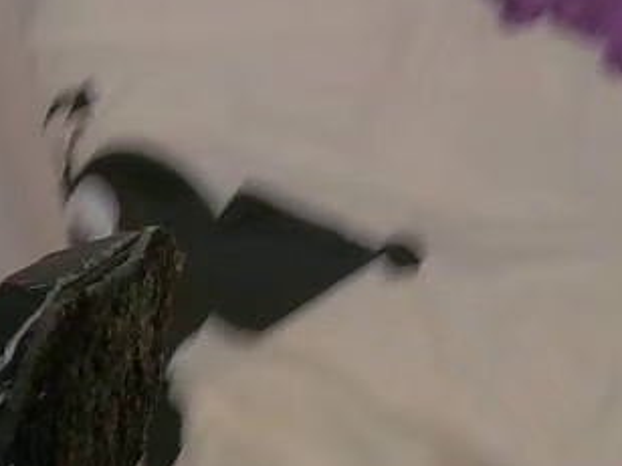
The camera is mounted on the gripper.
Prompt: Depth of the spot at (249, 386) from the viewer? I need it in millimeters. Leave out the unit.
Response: 311

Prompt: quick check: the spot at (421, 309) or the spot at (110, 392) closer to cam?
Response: spot at (110, 392)

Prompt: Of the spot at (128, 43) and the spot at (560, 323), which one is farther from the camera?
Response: spot at (128, 43)

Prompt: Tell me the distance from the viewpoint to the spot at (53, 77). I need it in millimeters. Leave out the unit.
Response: 424

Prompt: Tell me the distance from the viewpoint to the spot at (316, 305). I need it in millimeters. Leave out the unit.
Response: 326

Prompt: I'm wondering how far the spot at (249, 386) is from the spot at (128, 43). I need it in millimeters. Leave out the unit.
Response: 198

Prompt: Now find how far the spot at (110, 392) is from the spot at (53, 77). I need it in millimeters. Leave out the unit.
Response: 369

